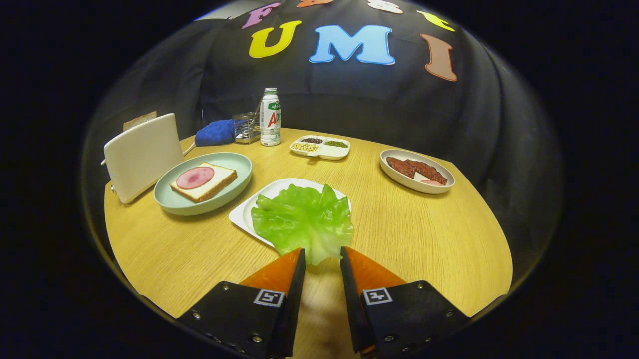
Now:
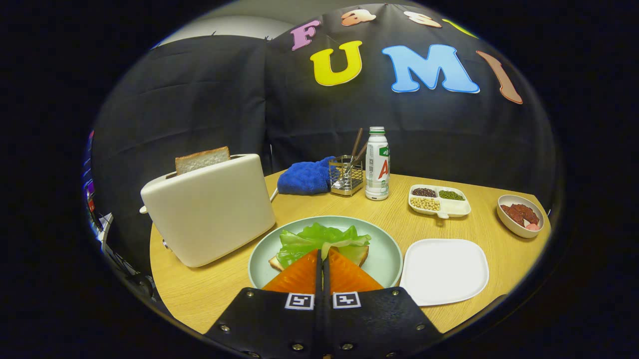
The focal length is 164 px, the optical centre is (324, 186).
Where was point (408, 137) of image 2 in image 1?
[313, 99]
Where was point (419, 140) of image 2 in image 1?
[324, 102]
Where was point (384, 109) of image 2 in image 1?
[298, 77]
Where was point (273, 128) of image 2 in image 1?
[206, 95]
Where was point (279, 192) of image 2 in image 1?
[196, 145]
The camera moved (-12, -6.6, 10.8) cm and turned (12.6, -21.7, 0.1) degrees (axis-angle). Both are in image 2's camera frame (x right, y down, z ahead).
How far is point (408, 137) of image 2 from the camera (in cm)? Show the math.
Same point in image 1: (313, 99)
Lens distortion: too large to triangulate
Depth ~ 53.4 cm
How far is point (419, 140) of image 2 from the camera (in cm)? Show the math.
Same point in image 1: (324, 102)
Lens distortion: too large to triangulate
Depth ~ 51.1 cm
